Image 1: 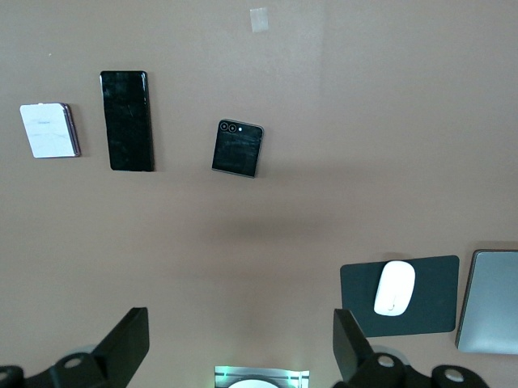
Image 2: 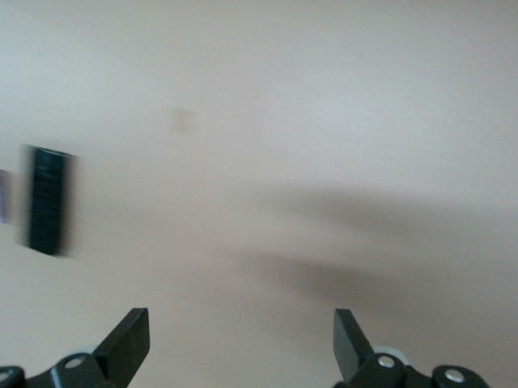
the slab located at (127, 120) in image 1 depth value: 50.5 cm
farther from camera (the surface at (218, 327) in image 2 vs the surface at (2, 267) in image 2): the surface at (2, 267) in image 2
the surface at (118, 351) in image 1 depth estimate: 11.9 cm
